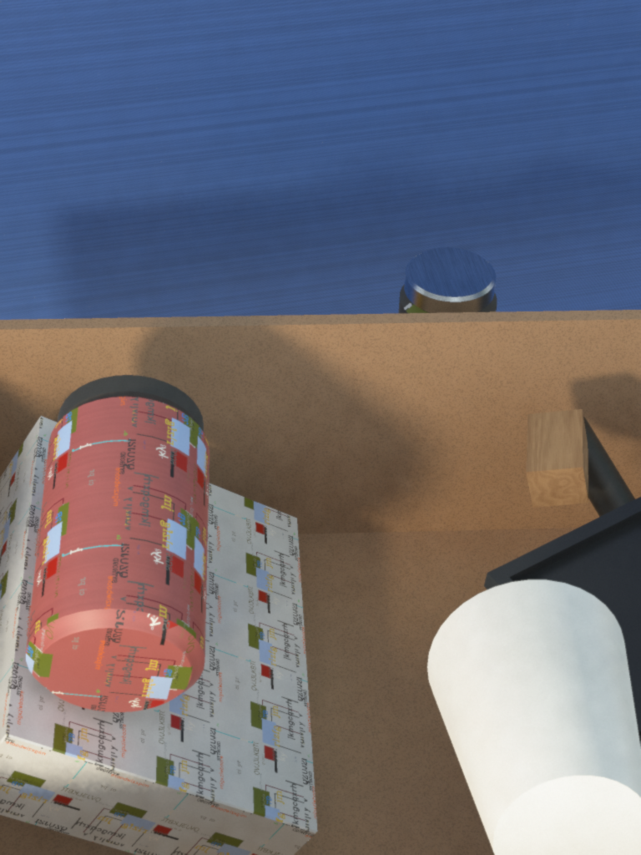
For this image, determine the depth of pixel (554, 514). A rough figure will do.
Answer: 1028 mm
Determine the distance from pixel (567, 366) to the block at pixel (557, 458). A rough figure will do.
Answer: 94 mm
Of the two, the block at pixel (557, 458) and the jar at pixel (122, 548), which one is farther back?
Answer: The block
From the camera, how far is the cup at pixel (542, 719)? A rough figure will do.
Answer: 658 mm
